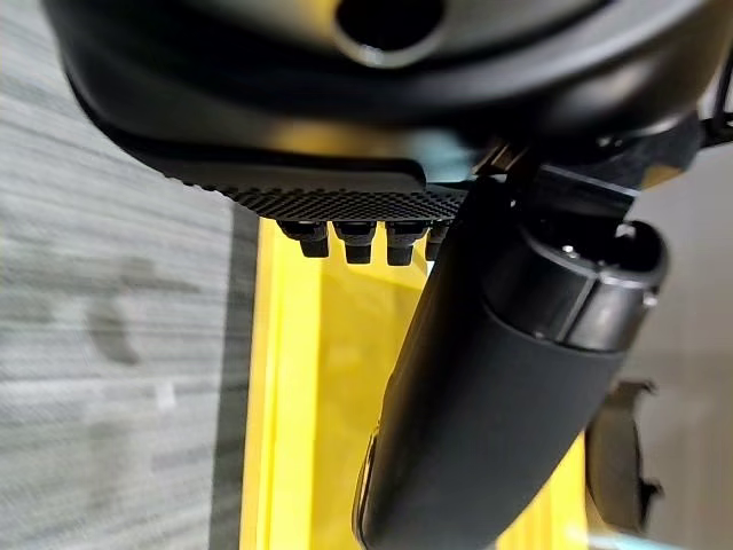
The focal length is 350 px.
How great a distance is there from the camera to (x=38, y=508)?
448mm

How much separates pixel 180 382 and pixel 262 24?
671mm

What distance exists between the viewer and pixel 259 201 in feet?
0.278

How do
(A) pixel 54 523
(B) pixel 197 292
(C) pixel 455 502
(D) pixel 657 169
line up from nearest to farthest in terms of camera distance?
1. (D) pixel 657 169
2. (C) pixel 455 502
3. (A) pixel 54 523
4. (B) pixel 197 292

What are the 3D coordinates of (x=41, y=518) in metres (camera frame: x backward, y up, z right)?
(-0.449, -0.296, -0.443)

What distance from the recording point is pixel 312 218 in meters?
0.101

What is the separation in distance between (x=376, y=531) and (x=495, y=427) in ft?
0.168

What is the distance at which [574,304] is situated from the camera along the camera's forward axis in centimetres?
5.3

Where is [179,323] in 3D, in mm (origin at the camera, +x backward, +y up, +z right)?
(-605, -55, -348)

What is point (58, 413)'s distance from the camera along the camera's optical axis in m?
0.477

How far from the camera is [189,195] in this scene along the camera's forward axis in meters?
0.641

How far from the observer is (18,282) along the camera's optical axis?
46.2cm

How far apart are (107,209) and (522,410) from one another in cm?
68.1

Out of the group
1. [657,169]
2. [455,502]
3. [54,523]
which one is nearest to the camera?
[657,169]

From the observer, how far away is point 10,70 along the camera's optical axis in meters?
0.478

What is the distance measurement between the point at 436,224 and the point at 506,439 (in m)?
0.091

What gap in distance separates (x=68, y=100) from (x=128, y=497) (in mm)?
610

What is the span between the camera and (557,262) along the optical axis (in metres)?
0.051

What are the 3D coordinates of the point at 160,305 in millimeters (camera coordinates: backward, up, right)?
(-587, -23, -368)

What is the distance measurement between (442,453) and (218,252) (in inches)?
27.01

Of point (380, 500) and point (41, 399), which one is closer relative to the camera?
point (380, 500)

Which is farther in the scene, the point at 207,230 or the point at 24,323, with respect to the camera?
the point at 207,230
